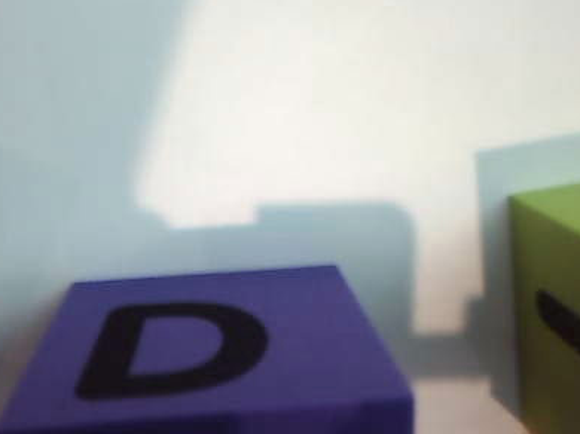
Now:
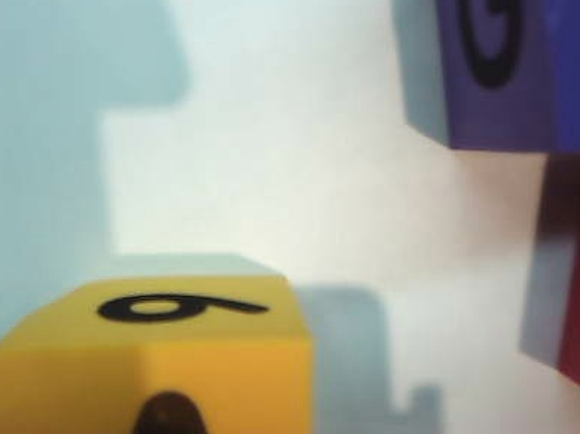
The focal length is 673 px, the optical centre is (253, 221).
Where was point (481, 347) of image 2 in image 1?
out of view
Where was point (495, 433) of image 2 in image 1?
out of view
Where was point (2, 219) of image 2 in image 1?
out of view
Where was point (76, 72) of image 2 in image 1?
out of view
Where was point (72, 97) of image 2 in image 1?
out of view
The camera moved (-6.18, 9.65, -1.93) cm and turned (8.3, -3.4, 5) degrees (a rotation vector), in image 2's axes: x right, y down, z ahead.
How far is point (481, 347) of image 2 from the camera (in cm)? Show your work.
Match in image 1: out of view, so can't triangulate
Depth ≈ 15.7 cm
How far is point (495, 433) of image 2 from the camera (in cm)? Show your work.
Match in image 1: out of view, so can't triangulate
Depth ≈ 15.9 cm
